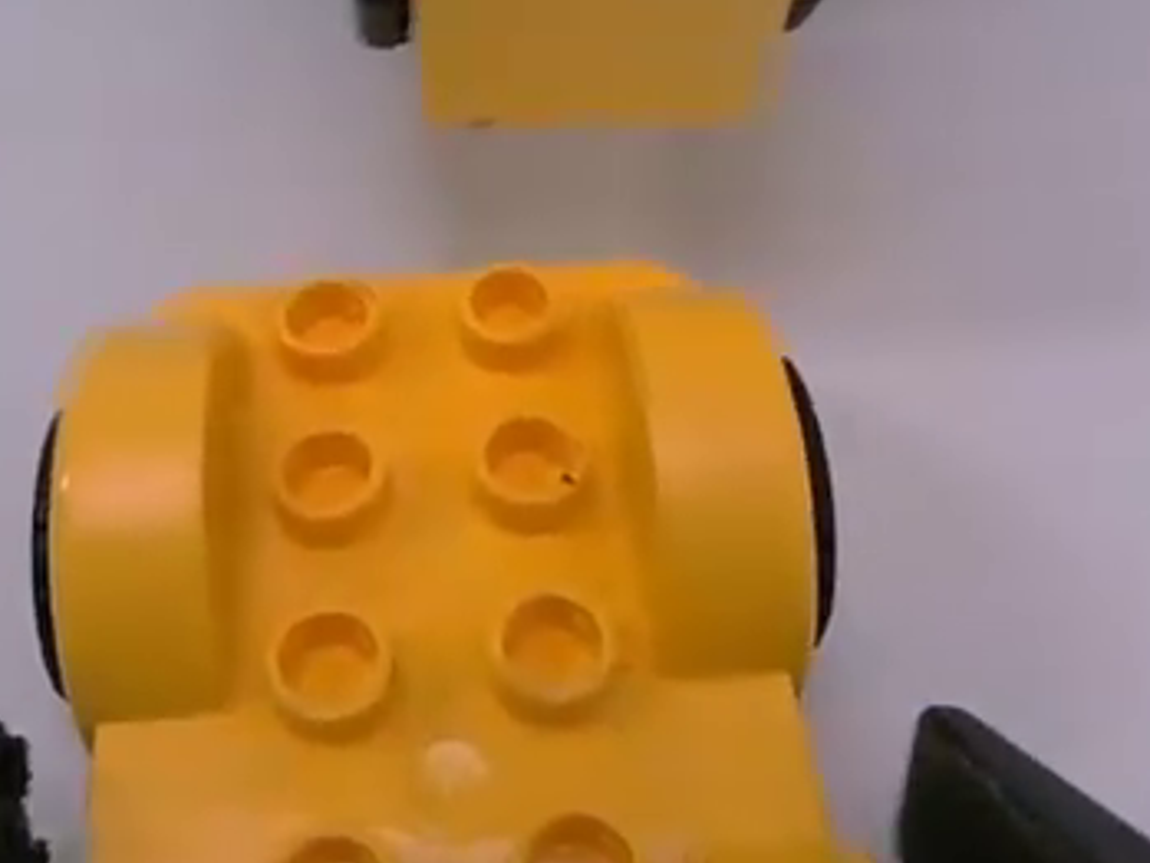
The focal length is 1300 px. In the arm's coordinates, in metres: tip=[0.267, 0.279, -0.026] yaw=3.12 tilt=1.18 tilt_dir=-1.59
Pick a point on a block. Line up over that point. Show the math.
Block: at (604, 4)
Going straight down, the gripper lands at: (468, 788)
Gap right in the image ≈ 0.013 m
Gap up in the image ≈ 0.056 m
Image right, in the arm's axes = (cos(yaw), sin(yaw)) = (cos(3.12), sin(3.12)) = (-1.000, 0.022)
Image up, in the arm's axes = (-sin(yaw), cos(yaw)) = (-0.022, -1.000)
Move = gap right × image right + gap up × image up = 0.013 × (-1.000, 0.022) + 0.056 × (-0.022, -1.000) = (-0.014, -0.056) m
New position = tip + move = (0.267, 0.279) + (-0.014, -0.056) = (0.253, 0.223) m
Distance to move = √((-0.014)² + (-0.056)²) = 0.058 m
Lined up before moving (within 0.02 m)? 0.058 ≥ 0.02, so no
